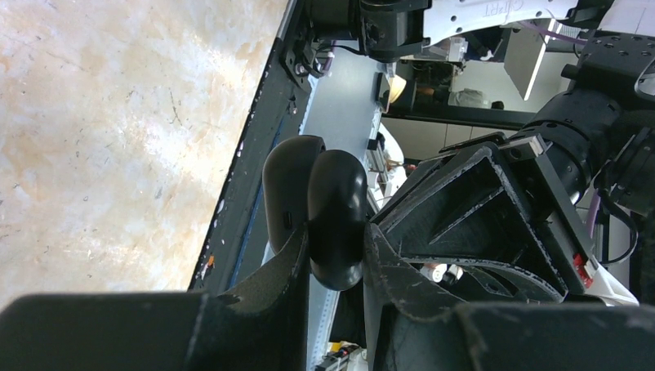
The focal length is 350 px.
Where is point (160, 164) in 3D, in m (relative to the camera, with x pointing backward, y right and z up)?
(-0.279, -0.130, 0.016)

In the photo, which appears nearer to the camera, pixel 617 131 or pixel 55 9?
pixel 55 9

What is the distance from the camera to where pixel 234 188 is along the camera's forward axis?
0.38m

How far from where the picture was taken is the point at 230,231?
1.260ft

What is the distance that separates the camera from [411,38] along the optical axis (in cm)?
42.9

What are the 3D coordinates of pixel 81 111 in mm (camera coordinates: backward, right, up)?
(-214, -147, 44)

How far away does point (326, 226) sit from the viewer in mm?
133

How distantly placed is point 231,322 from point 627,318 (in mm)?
42

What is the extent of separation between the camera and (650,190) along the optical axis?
205 millimetres

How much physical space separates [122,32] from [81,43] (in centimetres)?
3.0

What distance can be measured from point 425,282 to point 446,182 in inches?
3.95

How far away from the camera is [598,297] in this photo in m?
0.20

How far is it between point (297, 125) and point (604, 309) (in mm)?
475

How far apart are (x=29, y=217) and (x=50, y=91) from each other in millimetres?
70

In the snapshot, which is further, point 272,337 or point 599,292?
point 599,292

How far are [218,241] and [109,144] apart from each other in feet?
0.52

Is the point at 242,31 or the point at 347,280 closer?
the point at 347,280

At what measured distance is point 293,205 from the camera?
14.6cm

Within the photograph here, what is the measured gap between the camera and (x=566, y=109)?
237mm

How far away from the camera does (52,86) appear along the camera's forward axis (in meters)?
0.20

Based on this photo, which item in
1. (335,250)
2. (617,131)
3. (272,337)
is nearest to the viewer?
(272,337)

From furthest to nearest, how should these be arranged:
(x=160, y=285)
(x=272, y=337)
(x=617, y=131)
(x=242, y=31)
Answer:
(x=242, y=31) > (x=160, y=285) > (x=617, y=131) > (x=272, y=337)

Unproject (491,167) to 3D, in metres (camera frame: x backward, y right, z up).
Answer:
(-0.182, 0.086, 0.009)
